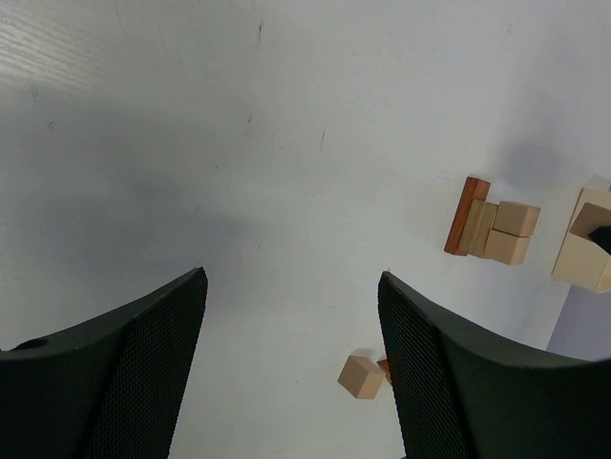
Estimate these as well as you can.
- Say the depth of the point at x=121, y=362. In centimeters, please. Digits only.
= 8.2
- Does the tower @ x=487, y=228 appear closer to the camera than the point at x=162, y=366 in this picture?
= nope
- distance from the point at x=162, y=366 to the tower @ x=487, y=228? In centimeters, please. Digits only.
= 37.5
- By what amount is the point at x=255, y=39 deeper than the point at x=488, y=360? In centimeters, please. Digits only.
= 17.0
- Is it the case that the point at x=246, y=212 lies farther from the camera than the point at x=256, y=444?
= nope
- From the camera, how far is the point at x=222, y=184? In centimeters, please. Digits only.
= 24.9
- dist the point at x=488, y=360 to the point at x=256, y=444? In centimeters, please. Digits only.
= 33.5
